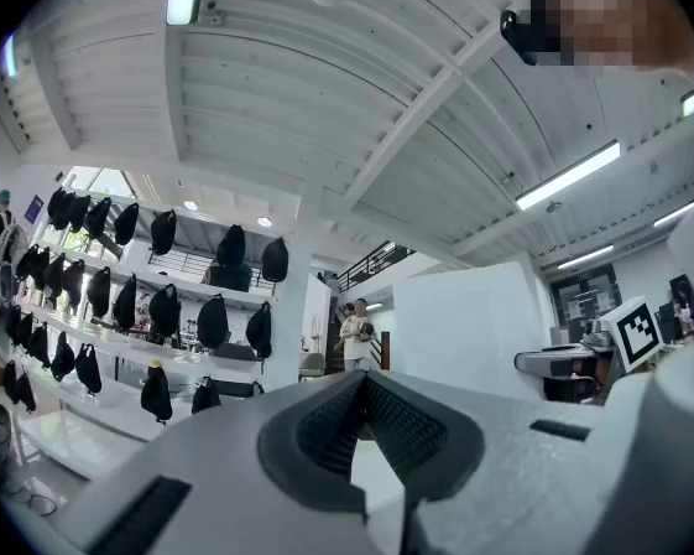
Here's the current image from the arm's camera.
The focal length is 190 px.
quick q: pixel (259, 156) farther from cam than pixel (494, 146)?
Yes
is pixel (240, 218) closer than 20 feet to the camera
Yes
Give me the range from the camera to pixel (387, 170).
5.6 feet
What's the distance between pixel (401, 421) and pixel (194, 190)?
14.2 feet
What distance separates pixel (194, 190) from the camera?
9.2 feet
Need depth of pixel (475, 211) from the camera.
6.7 feet
Can you tell how far pixel (401, 421) is from the camera?
0.2 feet
